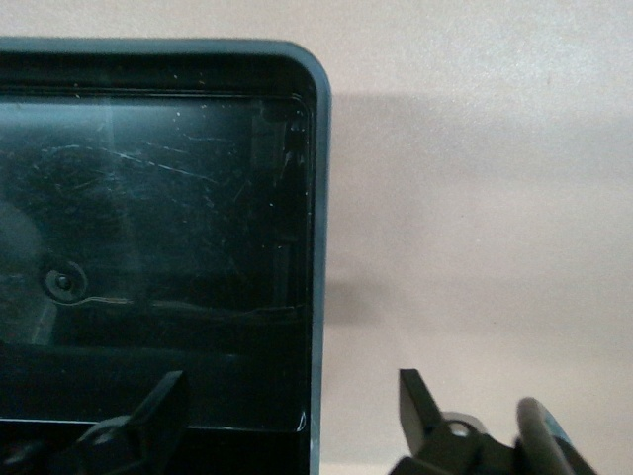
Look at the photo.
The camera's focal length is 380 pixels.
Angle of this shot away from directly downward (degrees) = 19
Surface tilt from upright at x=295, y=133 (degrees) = 79
